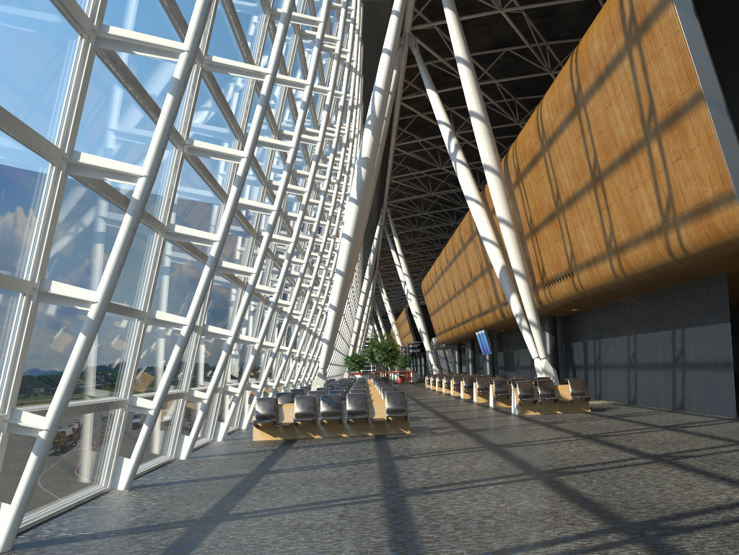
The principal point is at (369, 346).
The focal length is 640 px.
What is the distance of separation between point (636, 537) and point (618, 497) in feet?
4.79

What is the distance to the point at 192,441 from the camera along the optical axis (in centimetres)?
1063

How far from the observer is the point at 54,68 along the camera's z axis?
5062mm

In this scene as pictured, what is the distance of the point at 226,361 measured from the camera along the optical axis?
1071 cm

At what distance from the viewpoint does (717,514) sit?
536 cm

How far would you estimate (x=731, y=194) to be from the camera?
974 centimetres

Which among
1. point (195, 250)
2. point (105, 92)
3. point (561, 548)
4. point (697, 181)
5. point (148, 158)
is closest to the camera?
point (561, 548)

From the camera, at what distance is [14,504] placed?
523 cm

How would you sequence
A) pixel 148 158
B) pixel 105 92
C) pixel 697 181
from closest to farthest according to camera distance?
pixel 148 158
pixel 105 92
pixel 697 181

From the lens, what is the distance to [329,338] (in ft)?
68.0

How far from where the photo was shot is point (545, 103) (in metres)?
15.8

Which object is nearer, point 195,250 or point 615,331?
point 195,250

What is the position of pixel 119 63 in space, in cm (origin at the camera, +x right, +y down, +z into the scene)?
(-234, -265, 595)

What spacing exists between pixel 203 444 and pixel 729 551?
10.1 meters

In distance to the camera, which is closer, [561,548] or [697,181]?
[561,548]

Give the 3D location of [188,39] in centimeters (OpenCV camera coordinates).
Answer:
(-153, -260, 538)

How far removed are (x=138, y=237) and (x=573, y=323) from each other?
61.1 ft

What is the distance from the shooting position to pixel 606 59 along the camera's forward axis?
1217cm

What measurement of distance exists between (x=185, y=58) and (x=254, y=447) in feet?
25.6

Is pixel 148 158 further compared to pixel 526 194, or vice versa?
pixel 526 194

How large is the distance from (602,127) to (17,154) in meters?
11.6

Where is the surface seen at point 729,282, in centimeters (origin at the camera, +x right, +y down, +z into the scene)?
(858, -153, 1514)

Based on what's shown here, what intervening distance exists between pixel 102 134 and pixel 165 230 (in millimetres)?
2065
